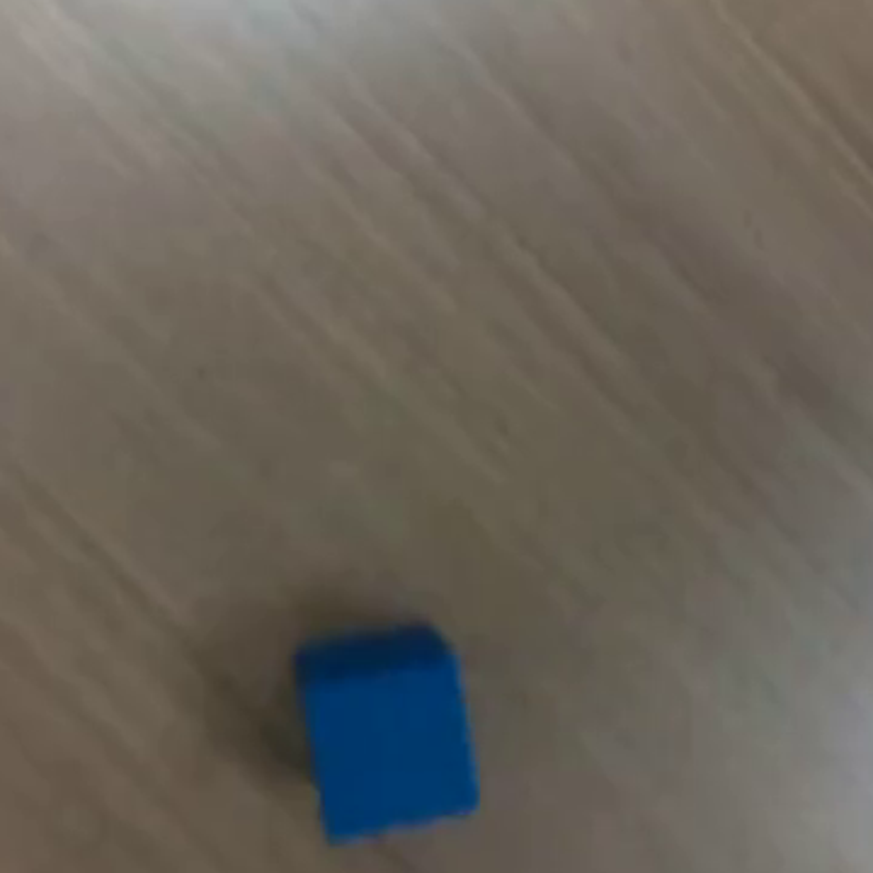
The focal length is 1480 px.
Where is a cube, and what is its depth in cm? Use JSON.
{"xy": [384, 704], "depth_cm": 23.3}
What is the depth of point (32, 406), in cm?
24.7
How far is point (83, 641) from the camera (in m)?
0.25
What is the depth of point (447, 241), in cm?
25.3
